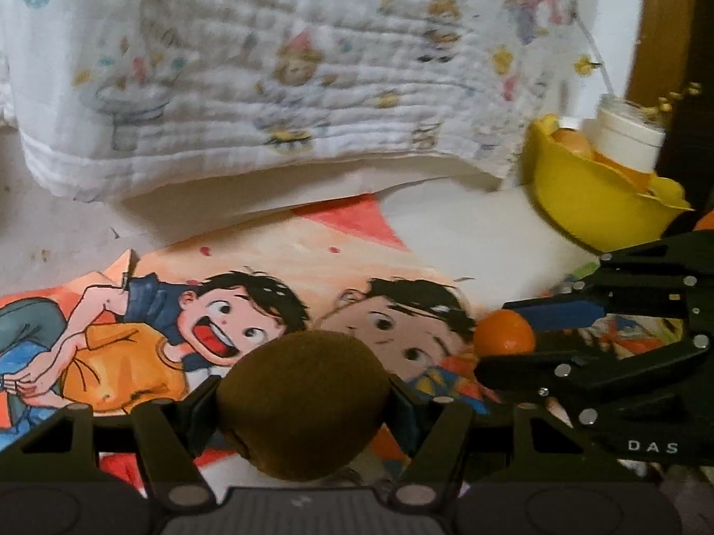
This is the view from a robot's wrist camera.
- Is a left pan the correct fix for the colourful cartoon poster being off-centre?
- Yes.
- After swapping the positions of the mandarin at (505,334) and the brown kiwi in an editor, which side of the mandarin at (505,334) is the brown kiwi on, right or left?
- Right.
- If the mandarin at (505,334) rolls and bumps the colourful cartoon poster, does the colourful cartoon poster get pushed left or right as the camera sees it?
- Left.
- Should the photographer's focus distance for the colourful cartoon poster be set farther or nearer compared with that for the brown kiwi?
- Farther.
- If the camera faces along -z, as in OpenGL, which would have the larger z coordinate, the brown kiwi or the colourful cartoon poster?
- The brown kiwi.
